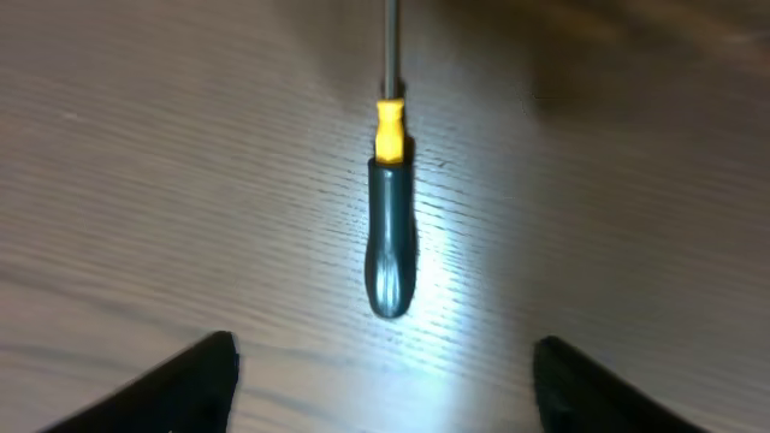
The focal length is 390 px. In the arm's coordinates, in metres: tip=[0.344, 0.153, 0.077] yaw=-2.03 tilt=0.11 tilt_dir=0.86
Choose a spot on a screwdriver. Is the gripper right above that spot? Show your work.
Screwdriver: pixel (391, 247)
Where the gripper would land: (405, 223)
Error right in the picture: about -0.005 m
Error up in the picture: about -0.012 m
Picture right, in the arm's axes = (cos(yaw), sin(yaw)) = (cos(-2.03), sin(-2.03)) = (-0.443, -0.896)
Picture up, in the arm's axes = (-sin(yaw), cos(yaw)) = (0.896, -0.443)
Move = error right * picture right + error up * picture up = -0.005 * (-0.443, -0.896) + (-0.012) * (0.896, -0.443) = (-0.009, 0.010) m
Target = tip + move = (0.344, 0.153) + (-0.009, 0.010) = (0.335, 0.163) m
Length of the move = sqrt((-0.009)^2 + 0.010^2) = 0.013 m
Lined up (within 0.02 m)? 0.013 < 0.02, so yes
